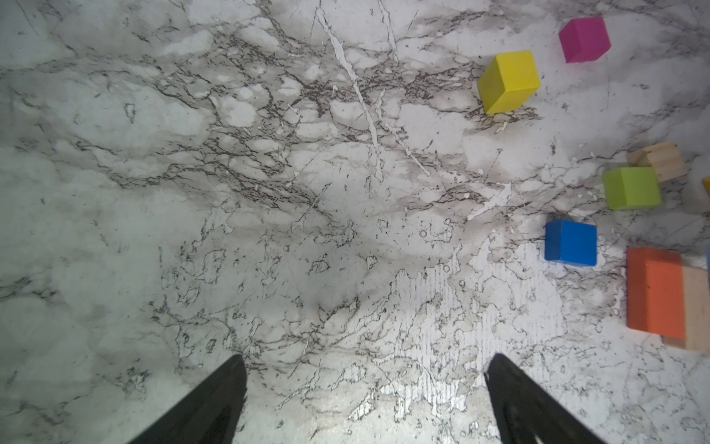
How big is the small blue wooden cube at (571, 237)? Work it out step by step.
Real size ≈ 3.1 cm
Opposite edges: (570, 264), (572, 221)
Size in pixels = √((572 − 570)² + (264 − 221)²) = 43 px
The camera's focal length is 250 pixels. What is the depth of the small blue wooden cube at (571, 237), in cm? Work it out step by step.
Depth = focal length × real size ÷ size in pixels = 250 × 3.1 ÷ 43 = 18.0 cm
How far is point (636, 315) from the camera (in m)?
0.19
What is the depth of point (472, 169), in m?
0.21
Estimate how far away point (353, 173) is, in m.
0.20
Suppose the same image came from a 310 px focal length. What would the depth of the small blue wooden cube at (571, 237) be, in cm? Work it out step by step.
Depth = focal length × real size ÷ size in pixels = 310 × 3.1 ÷ 43 = 22.3 cm
